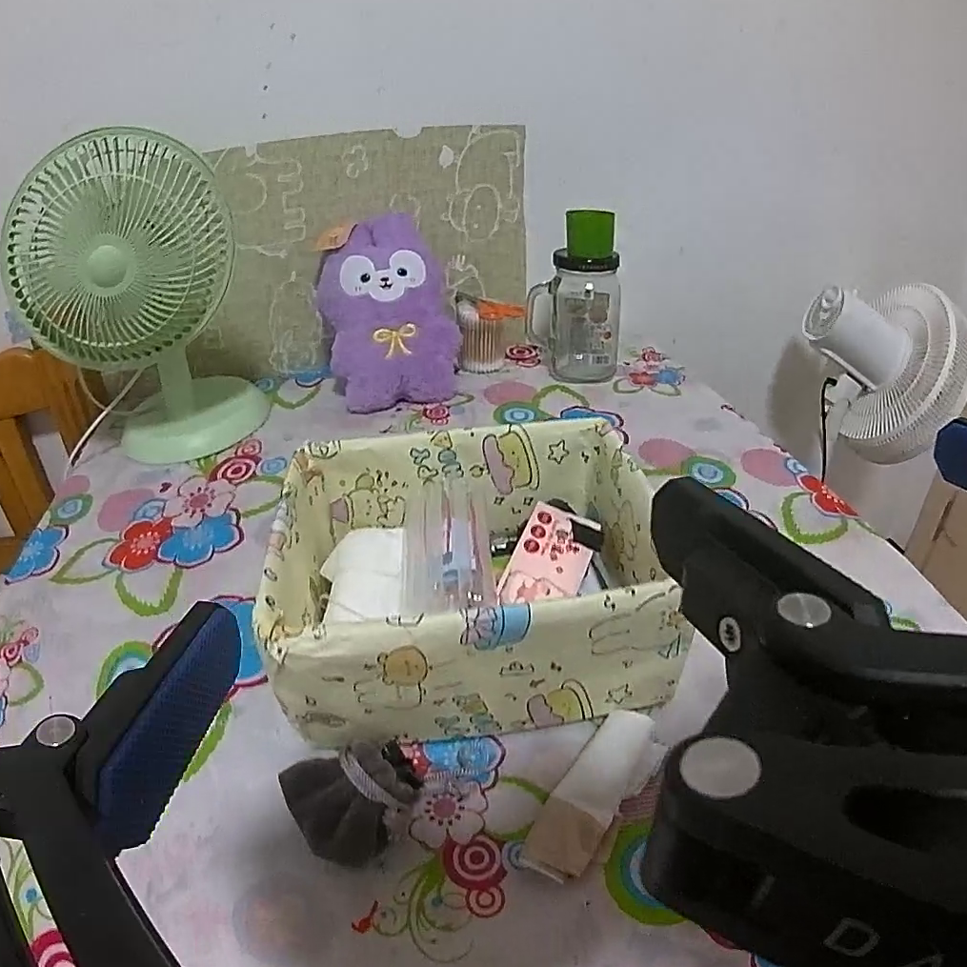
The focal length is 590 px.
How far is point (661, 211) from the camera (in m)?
0.709
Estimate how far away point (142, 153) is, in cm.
36.1
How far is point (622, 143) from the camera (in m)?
0.655
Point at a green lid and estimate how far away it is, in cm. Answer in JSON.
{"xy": [587, 228], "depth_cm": 56.3}
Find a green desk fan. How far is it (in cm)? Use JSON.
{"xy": [116, 231], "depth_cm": 37.3}
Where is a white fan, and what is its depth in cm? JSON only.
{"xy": [904, 352], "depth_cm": 66.9}
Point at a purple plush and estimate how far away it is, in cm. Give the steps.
Location: (380, 292)
Endpoints: (331, 326), (446, 300)
Apparent size = sqrt((446 - 331)^2 + (326 - 300)^2) = 118 px
Physical size ≈ 12.2 cm
Distance from the camera = focal length * physical size / apparent size = 590 * 12.2 / 118 = 61.0 cm
